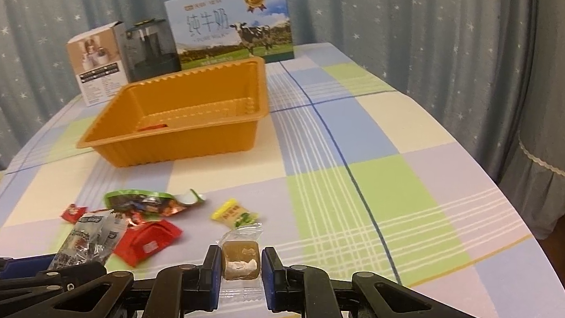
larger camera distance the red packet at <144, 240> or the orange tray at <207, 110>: the orange tray
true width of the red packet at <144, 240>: 3.2 centimeters
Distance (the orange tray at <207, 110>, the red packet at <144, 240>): 30.6 centimeters
